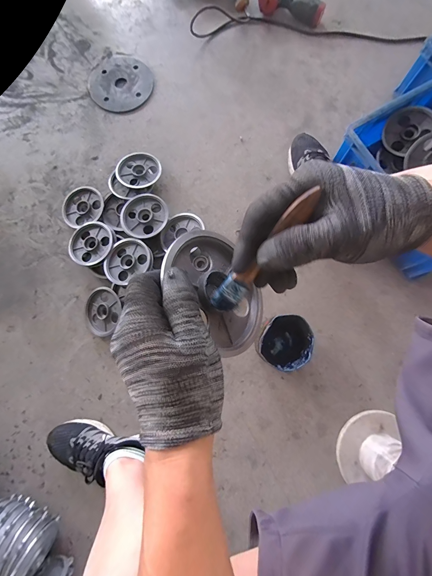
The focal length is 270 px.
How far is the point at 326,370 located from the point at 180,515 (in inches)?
24.11

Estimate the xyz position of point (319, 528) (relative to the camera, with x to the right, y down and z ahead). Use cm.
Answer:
(12.9, 30.0, 33.6)

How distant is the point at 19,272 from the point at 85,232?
21.4cm

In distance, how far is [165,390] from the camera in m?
0.177

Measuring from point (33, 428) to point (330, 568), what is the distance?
2.338 ft

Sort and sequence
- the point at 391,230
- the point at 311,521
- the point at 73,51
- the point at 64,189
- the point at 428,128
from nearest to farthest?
the point at 391,230 < the point at 311,521 < the point at 428,128 < the point at 64,189 < the point at 73,51

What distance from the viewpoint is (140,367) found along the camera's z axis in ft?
0.596

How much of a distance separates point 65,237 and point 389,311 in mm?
910

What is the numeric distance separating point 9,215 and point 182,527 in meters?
0.919

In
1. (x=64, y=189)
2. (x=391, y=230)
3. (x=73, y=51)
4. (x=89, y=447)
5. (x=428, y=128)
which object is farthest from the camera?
(x=73, y=51)

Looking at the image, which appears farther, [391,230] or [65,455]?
[65,455]

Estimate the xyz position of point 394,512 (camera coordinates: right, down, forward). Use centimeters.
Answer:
(21.4, 27.0, 32.4)

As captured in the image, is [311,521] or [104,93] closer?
[311,521]

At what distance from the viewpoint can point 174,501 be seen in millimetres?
163

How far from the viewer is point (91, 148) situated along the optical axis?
2.670 ft

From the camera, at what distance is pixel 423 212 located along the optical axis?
18.0 cm

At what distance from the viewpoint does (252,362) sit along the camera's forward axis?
0.694m

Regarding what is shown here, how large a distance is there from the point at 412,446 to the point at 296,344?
33.4cm

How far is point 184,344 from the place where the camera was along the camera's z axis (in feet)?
0.613

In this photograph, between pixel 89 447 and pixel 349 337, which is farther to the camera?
pixel 349 337

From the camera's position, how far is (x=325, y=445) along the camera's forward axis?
66.0 centimetres

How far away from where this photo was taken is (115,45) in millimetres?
884

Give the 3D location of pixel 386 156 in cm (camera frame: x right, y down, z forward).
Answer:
(43.2, -33.4, 68.3)
